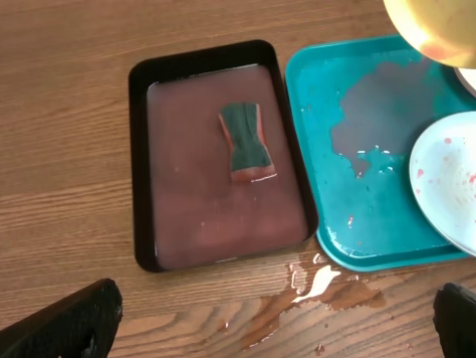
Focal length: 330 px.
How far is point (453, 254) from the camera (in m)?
0.332
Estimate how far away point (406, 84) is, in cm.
43.0
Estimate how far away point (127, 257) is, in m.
0.358
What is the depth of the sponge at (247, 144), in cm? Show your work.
Real size ≈ 9.6 cm
Edge pixels: (238, 103), (255, 180)
Size in the image = √((255 - 238)² + (180 - 103)²) = 79 px
Depth = focal length · real size / size in the image = 330 · 9.6 / 79 = 40.1 cm
